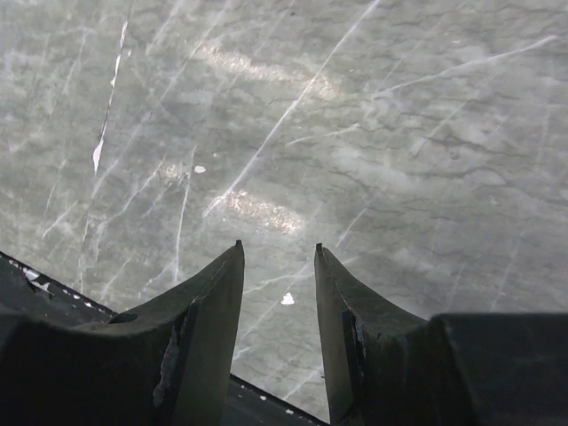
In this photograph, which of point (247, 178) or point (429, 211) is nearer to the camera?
point (429, 211)

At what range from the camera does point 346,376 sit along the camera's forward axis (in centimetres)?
6.4

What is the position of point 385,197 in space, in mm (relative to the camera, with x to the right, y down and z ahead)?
(56, -8, 208)

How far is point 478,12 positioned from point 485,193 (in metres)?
0.096

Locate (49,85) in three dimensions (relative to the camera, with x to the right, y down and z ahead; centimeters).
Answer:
(-18.6, -9.7, 26.6)

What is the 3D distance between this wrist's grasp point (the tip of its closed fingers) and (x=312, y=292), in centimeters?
8.9

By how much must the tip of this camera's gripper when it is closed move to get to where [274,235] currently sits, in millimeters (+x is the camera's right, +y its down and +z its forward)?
(-5, -2, 81)

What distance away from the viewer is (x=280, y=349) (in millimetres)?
240

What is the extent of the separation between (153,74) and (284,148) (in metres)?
0.108

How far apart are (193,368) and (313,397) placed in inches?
7.50

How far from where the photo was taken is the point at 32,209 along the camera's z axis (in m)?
0.287

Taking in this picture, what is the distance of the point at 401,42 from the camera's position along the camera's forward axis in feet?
0.638

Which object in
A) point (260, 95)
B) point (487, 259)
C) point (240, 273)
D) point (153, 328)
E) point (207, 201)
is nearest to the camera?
point (153, 328)

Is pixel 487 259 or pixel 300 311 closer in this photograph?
pixel 487 259

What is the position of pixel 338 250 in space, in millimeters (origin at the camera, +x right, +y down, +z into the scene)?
(30, 25, 220)

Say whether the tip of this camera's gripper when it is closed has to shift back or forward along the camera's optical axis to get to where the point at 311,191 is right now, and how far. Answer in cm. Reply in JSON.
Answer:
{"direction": "forward", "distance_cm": 7.1}

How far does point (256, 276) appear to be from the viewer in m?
0.238

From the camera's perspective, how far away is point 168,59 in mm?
235

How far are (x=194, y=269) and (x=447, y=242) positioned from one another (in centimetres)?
16.9

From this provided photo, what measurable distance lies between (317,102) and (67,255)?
0.768 feet

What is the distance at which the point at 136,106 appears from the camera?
0.247 metres

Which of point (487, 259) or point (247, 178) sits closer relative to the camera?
point (487, 259)

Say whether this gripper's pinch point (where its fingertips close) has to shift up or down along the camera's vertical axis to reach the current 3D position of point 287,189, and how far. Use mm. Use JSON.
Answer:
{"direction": "up", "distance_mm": 32}

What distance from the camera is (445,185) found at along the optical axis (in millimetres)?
198

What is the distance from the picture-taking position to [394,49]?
7.72 inches

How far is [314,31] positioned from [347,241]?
12.8 centimetres

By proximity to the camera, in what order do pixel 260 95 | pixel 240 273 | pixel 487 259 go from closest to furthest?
pixel 240 273
pixel 487 259
pixel 260 95
